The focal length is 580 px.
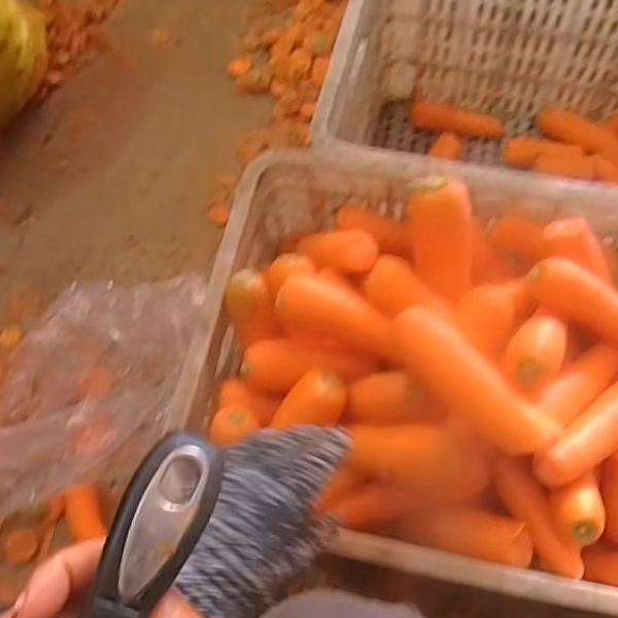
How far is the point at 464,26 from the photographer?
31.14 inches

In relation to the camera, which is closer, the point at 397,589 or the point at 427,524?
the point at 427,524

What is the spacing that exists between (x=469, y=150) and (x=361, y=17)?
28.3 cm

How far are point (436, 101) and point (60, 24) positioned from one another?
61.2 centimetres

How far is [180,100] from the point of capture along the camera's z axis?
97.0 centimetres

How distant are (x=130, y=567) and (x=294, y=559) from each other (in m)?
0.177

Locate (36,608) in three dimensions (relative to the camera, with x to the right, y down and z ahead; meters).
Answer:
(-0.093, 0.104, 0.197)

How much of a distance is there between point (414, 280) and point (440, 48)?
47.1 centimetres

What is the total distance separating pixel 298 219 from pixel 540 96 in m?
0.431

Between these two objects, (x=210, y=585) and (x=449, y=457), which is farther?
(x=449, y=457)

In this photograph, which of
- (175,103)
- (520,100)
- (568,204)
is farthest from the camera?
(175,103)

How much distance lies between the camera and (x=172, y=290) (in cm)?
80.9

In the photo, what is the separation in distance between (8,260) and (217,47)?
1.514 ft

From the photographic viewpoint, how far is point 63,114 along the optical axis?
983mm

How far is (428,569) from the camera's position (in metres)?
0.413

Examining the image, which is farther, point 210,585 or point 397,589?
point 397,589

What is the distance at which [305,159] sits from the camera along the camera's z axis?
0.573 m

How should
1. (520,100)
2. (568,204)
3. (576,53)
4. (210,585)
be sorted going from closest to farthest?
(210,585) → (568,204) → (576,53) → (520,100)

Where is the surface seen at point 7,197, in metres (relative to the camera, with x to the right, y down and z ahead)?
(-0.445, -0.159, 0.937)

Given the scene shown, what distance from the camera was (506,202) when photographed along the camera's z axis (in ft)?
1.825

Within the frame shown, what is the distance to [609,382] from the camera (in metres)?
0.486

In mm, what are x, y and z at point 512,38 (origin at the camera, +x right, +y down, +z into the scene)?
(266, -343, 783)

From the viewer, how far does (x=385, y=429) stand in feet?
1.502
